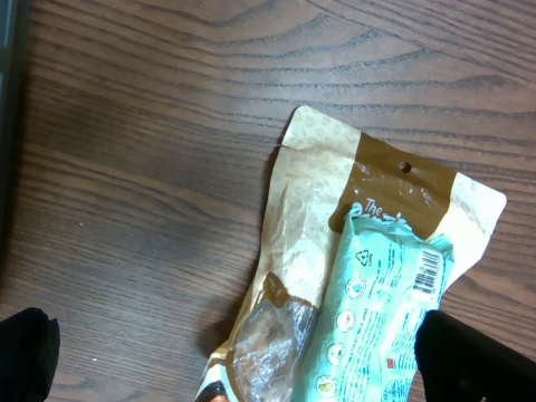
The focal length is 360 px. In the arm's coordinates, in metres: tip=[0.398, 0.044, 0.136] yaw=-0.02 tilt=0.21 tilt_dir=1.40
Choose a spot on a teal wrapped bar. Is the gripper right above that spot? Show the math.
Teal wrapped bar: at (380, 313)
Going straight down, the gripper lands at: (217, 199)
Offset right in the picture ≈ 0.092 m
Offset up in the picture ≈ -0.055 m
Picture right, in the arm's axes = (cos(yaw), sin(yaw)) = (cos(-0.02), sin(-0.02)) = (1.000, -0.020)
Picture up, in the arm's axes = (-sin(yaw), cos(yaw)) = (0.020, 1.000)
Move = offset right × picture right + offset up × picture up = 0.092 × (1.000, -0.020) + (-0.055) × (0.020, 1.000) = (0.091, -0.057) m
Target = tip + move = (0.398, 0.044) + (0.091, -0.057) = (0.489, -0.013) m
Distance to move = √(0.091² + (-0.057)²) = 0.107 m
Lined up (within 0.02 m)? 0.107 ≥ 0.02, so no
